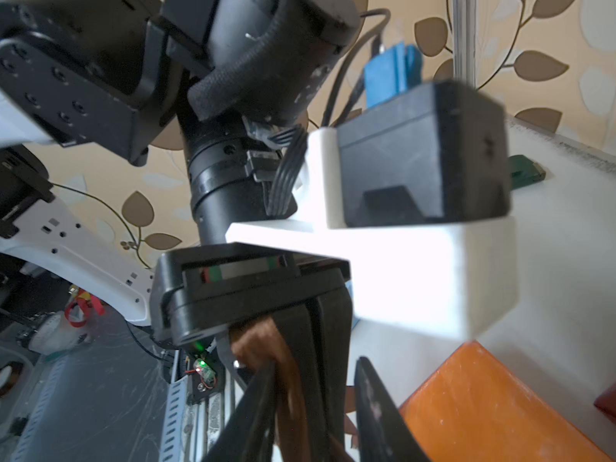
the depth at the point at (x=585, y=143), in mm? It's about 453 mm away.
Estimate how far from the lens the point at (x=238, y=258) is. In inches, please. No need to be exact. Approximately 4 in.
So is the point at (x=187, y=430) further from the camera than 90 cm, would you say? No
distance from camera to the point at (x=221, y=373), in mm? Its depth is about 463 mm.
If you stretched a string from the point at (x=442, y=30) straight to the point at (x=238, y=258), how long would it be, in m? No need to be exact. It comes to 0.74 m.
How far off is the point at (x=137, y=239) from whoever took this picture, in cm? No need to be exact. The point at (x=137, y=239) sits about 74 cm away.
